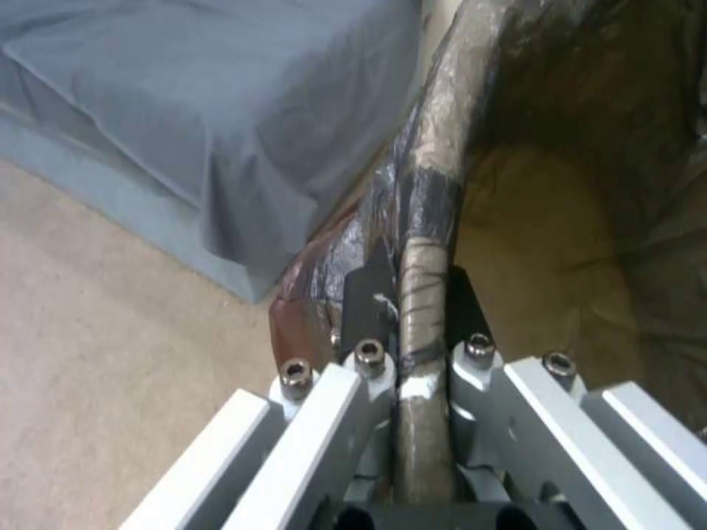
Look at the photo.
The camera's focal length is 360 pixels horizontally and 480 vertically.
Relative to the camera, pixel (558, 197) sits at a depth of 211 mm.
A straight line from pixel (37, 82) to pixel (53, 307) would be 309 mm long.
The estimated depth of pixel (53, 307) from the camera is 691 mm.
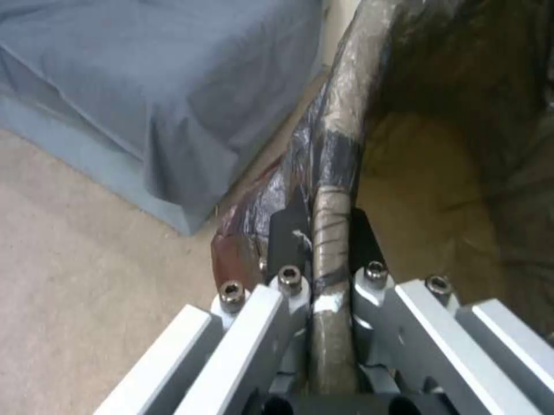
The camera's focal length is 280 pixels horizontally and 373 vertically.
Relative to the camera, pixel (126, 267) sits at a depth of 618 mm.
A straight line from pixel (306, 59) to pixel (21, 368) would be 831 mm long.
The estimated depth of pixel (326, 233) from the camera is 102 mm.
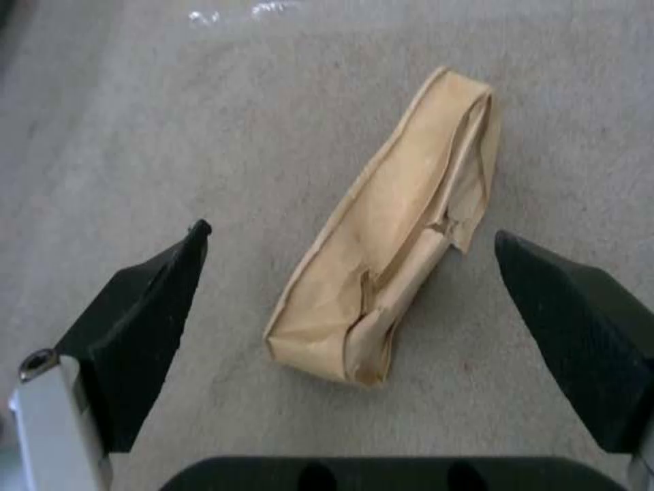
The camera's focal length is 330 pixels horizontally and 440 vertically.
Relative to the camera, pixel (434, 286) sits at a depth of 224 mm.
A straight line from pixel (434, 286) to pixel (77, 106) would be 430 mm long.
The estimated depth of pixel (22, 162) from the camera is 389 mm.
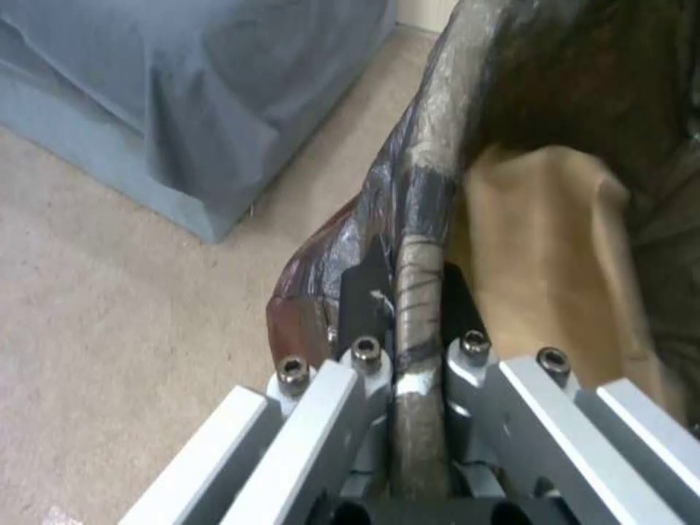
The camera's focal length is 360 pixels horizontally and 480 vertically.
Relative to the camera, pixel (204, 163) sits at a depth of 478 mm.
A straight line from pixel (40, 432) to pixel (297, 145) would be 523 mm long.
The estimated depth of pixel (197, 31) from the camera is 410 mm.
